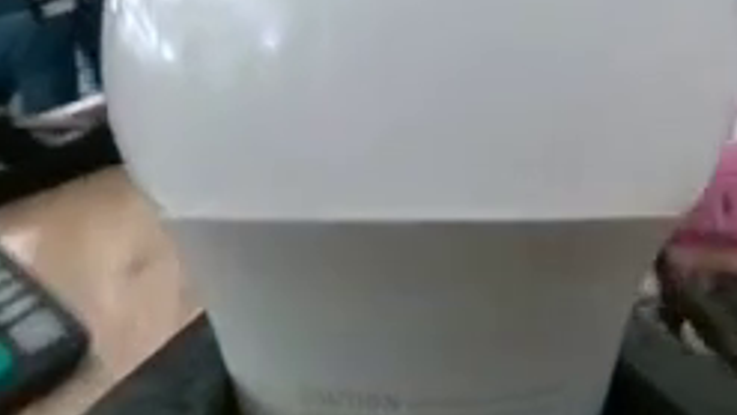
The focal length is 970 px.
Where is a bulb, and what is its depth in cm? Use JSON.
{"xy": [425, 10], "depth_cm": 6.9}
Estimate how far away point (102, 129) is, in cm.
57.6
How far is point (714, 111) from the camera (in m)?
0.08
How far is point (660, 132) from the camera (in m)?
0.07
